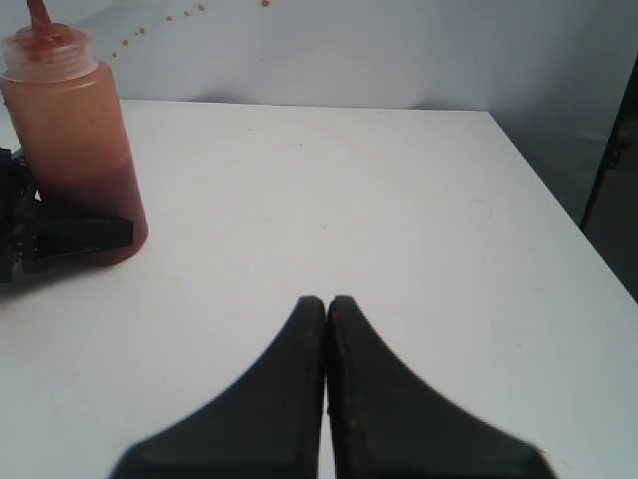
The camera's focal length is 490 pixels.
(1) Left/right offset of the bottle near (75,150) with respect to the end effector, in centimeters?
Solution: Left by 17.7 centimeters
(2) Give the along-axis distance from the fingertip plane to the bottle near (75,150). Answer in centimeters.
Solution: 25.9 centimeters
